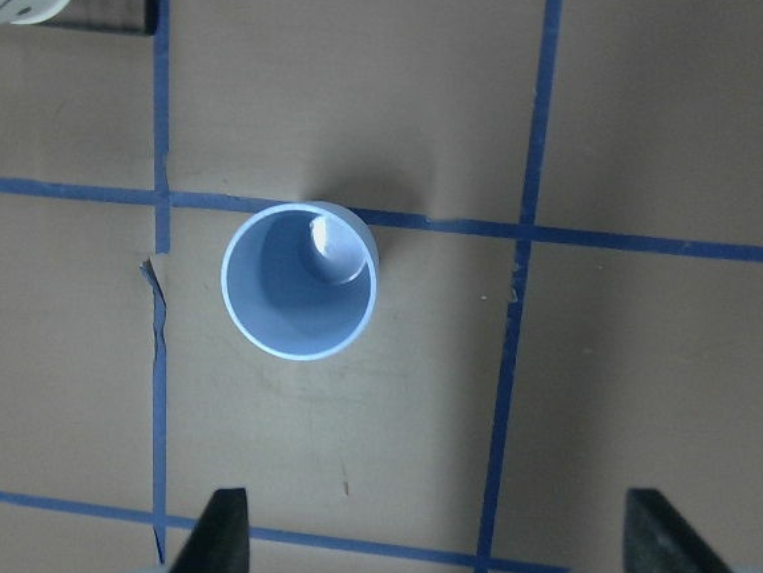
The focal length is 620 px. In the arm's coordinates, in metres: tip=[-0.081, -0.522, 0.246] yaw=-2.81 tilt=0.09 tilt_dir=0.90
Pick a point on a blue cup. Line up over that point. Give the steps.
Blue cup: pixel (298, 270)
Going straight down, the gripper lands at: (432, 307)
Gap right in the image ≈ -0.088 m
Gap up in the image ≈ 0.027 m
Image right, in the arm's axes = (cos(yaw), sin(yaw)) = (cos(-2.81), sin(-2.81)) = (-0.946, -0.326)
Image up, in the arm's axes = (-sin(yaw), cos(yaw)) = (0.326, -0.946)
Move = gap right × image right + gap up × image up = -0.088 × (-0.946, -0.326) + 0.027 × (0.326, -0.946) = (0.092, 0.003) m
Goal = tip + move = (-0.081, -0.522) + (0.092, 0.003) = (0.011, -0.519) m
Distance to move = √(0.092² + 0.003²) = 0.092 m
Lined up before the move (within 0.02 m)? 0.092 ≥ 0.02, so no
